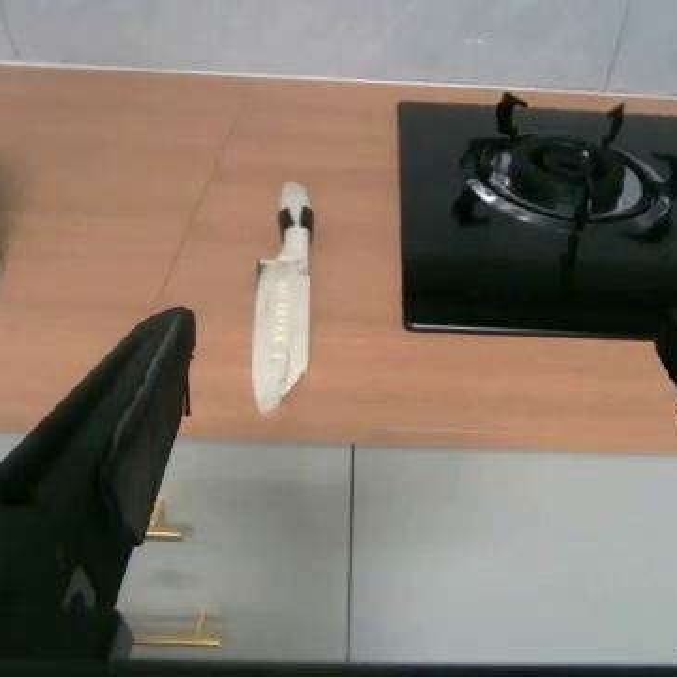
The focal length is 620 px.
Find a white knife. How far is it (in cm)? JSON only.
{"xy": [284, 275], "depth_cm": 50.8}
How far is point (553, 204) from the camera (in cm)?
63.4
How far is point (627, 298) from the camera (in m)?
0.545
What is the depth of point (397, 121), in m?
0.737
